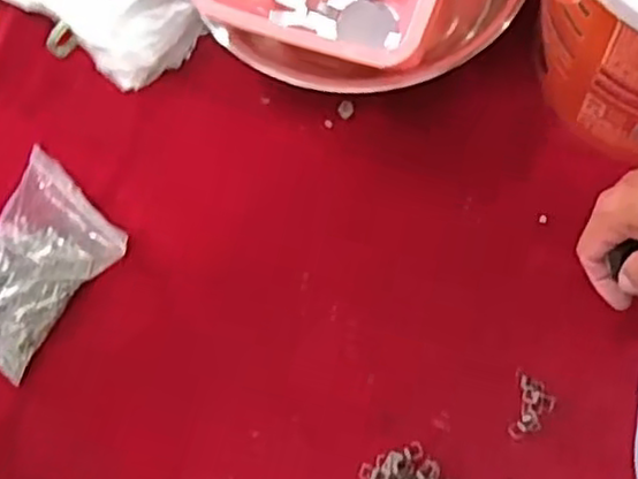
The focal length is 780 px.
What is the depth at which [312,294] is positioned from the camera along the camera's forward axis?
2.172 ft

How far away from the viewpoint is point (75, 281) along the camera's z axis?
65.4 centimetres

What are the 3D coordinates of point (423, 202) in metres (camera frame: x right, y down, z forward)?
(0.091, -0.033, 0.672)

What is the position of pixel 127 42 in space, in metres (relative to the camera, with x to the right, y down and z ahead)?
(-0.175, -0.182, 0.720)

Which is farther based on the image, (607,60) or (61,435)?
(61,435)

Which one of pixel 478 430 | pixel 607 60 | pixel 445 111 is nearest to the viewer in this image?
pixel 607 60

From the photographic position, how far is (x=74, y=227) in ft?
2.14

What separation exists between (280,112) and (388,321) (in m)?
0.21

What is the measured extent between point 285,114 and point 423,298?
0.682 feet

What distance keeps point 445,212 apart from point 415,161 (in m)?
0.05

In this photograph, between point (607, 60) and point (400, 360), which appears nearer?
point (607, 60)

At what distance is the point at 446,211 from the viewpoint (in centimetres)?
66.9

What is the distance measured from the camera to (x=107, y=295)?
65.1 cm

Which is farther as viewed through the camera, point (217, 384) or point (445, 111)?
point (445, 111)

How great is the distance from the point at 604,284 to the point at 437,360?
0.17 m

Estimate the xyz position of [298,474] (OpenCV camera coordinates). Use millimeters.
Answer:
(-14, 180, 617)

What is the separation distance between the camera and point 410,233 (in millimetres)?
668

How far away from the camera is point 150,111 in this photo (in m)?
0.72

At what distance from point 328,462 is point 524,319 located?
19.5cm

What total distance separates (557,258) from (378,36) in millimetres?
262

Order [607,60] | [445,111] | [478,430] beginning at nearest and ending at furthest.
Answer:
[607,60] < [478,430] < [445,111]

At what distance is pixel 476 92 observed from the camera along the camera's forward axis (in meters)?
0.69

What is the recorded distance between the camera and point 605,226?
469 millimetres
